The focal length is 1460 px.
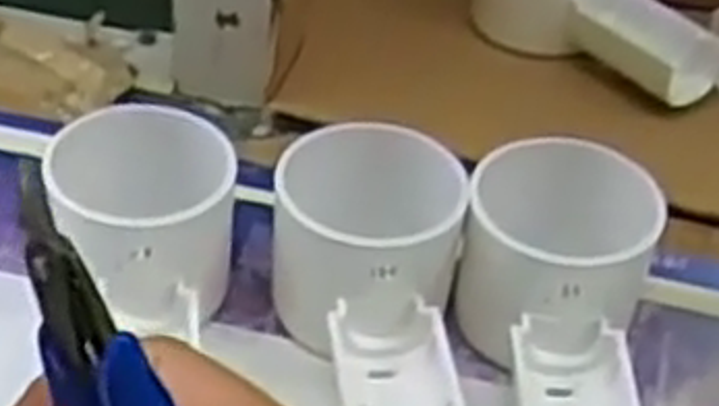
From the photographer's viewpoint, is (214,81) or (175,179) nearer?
(175,179)

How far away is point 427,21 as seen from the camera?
62.2 cm

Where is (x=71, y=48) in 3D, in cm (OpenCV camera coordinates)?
(-11.7, -6.3, 58.8)

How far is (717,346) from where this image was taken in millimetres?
483

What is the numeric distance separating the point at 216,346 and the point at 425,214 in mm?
81

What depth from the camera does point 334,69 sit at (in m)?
0.581

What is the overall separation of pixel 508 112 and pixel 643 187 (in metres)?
0.127

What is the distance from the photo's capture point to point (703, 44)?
576 mm

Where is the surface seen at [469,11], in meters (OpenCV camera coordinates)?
(0.047, -0.082, 0.632)

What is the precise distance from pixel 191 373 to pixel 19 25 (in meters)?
0.343

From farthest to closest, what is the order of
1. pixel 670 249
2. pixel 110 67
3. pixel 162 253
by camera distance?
pixel 110 67 → pixel 670 249 → pixel 162 253

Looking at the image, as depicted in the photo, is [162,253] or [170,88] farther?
[170,88]

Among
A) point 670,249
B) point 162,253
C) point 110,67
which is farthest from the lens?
point 110,67

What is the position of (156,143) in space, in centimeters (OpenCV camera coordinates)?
(-6.4, -1.9, 45.6)

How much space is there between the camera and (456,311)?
471 millimetres

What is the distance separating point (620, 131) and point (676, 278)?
7.8cm

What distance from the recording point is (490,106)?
580 millimetres

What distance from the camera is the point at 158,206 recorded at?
45.1 centimetres

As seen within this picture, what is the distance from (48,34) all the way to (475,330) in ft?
0.776

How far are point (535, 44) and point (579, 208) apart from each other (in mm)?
154

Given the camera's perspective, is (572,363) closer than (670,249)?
Yes

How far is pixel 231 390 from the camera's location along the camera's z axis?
0.288m

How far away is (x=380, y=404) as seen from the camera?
442 millimetres
